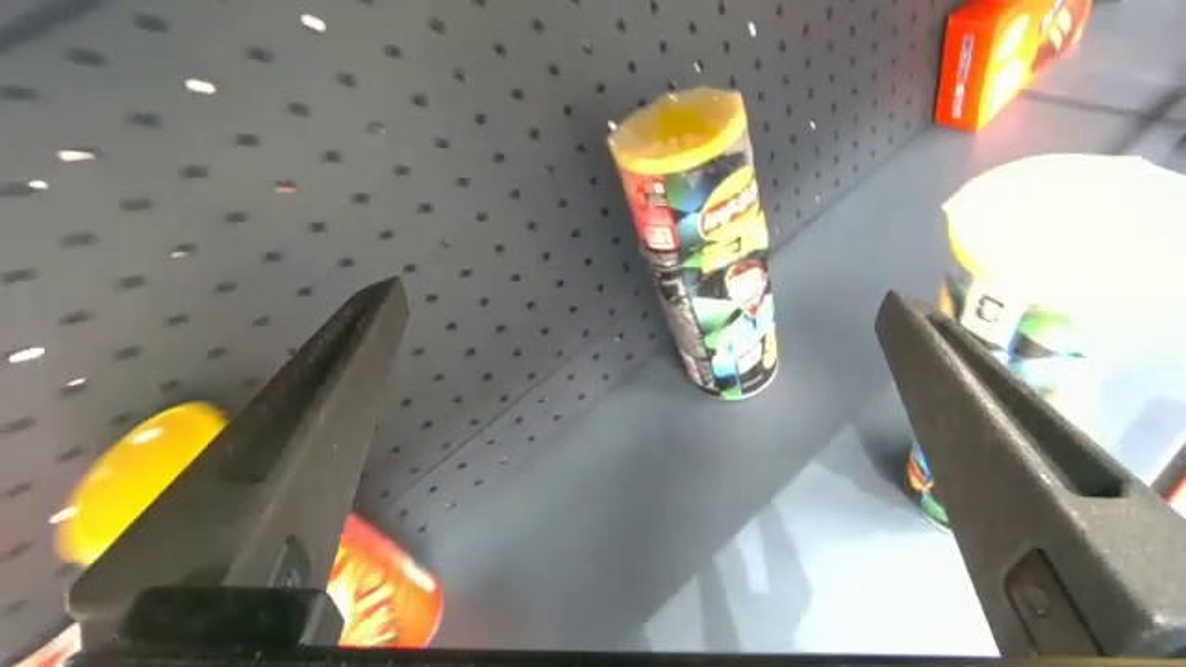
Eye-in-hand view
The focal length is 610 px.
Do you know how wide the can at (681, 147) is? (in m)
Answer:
0.077m.
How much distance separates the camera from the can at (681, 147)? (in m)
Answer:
0.296m.
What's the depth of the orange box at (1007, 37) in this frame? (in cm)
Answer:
52.5cm.
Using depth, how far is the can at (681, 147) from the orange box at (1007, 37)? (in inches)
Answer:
16.9in.
